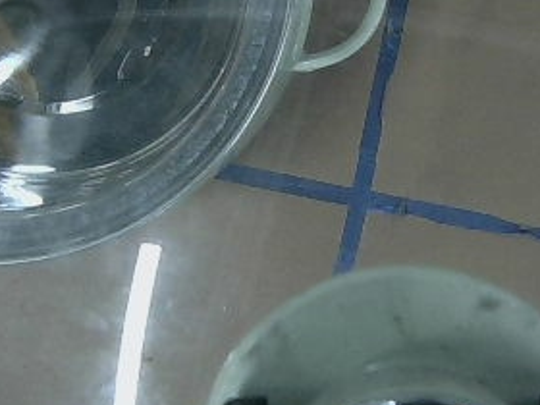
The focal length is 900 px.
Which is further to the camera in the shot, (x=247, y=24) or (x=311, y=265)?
(x=311, y=265)

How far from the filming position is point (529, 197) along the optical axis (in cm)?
47.8

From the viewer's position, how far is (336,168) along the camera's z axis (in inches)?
18.82

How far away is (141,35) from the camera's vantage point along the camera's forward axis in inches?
13.72

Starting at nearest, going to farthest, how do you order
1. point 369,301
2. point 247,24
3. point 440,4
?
1. point 369,301
2. point 247,24
3. point 440,4

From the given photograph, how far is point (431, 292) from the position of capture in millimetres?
150

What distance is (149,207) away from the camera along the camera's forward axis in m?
0.373

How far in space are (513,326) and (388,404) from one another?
0.029 m

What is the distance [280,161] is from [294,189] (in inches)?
0.68

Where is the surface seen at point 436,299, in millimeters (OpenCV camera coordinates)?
(28, 16, 150)

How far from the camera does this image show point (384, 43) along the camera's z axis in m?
0.467

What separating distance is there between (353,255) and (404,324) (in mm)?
338

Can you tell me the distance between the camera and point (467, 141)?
0.474 m

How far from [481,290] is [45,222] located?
0.253 m

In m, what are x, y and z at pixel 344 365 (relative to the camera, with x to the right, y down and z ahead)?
(0.012, 0.026, 0.147)

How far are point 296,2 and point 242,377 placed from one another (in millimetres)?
215

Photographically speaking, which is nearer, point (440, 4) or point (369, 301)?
point (369, 301)

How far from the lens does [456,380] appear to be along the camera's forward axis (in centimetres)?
14.1

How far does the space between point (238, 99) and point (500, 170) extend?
0.181 meters

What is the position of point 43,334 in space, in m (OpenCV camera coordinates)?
(-0.096, 0.056, 0.396)

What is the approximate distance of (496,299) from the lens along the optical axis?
151 mm

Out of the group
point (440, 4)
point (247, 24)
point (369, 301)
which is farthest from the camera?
point (440, 4)
